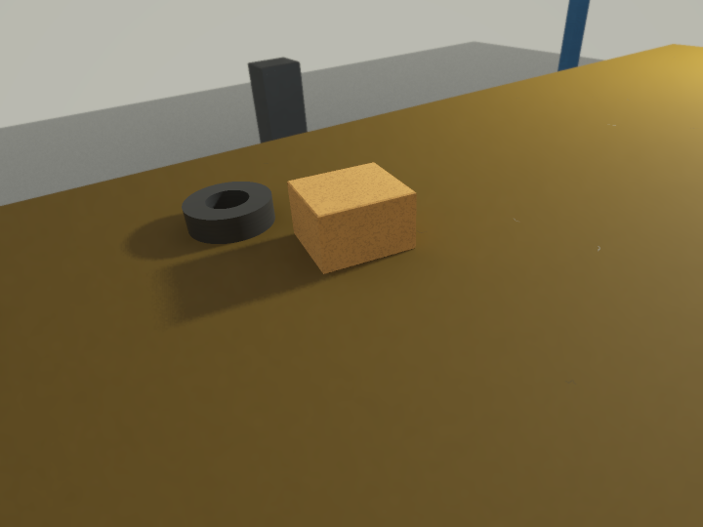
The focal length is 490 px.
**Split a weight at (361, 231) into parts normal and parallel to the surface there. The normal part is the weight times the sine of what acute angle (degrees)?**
around 0°

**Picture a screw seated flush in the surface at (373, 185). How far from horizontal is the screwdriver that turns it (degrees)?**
around 90°

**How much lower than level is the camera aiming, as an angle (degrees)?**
around 33°

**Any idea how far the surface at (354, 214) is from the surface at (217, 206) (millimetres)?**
around 135 millimeters

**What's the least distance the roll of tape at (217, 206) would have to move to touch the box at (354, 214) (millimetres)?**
around 22 millimeters

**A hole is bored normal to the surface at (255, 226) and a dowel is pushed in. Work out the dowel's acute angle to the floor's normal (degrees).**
around 90°

